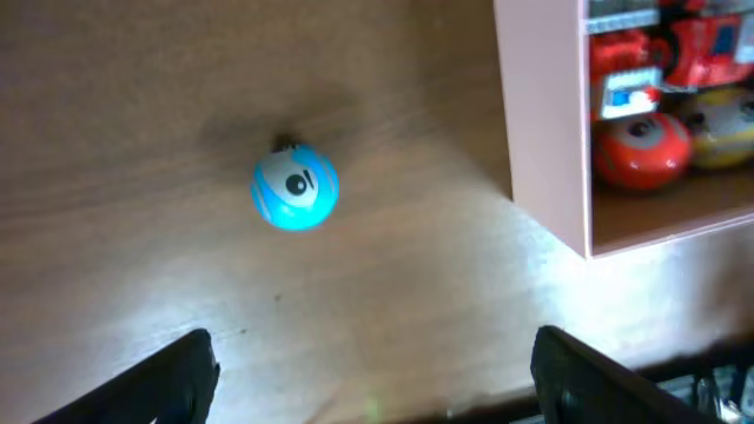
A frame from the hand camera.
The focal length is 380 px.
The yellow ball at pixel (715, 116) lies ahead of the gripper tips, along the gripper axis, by 8 in.
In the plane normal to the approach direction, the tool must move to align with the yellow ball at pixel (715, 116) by 9 in right and 1 in up.
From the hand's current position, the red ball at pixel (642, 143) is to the right.
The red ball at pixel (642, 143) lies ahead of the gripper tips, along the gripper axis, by 7 in.
